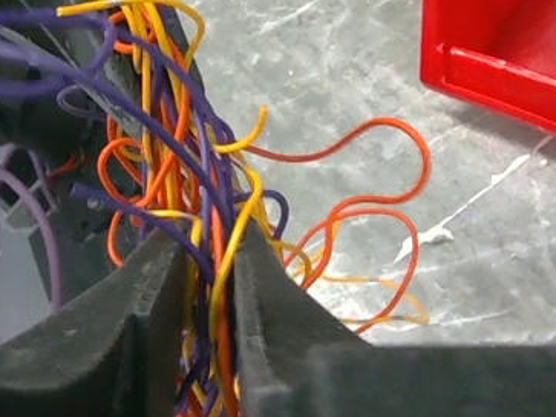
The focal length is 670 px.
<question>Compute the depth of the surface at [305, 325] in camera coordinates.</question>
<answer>9 centimeters</answer>
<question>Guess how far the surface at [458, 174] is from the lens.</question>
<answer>37 centimeters</answer>
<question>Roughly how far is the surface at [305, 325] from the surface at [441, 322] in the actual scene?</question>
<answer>28 centimeters</answer>
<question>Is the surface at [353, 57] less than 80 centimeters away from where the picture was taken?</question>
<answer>Yes</answer>
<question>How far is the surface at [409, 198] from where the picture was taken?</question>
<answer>38 centimeters</answer>
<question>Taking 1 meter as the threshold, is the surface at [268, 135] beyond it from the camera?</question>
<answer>No</answer>
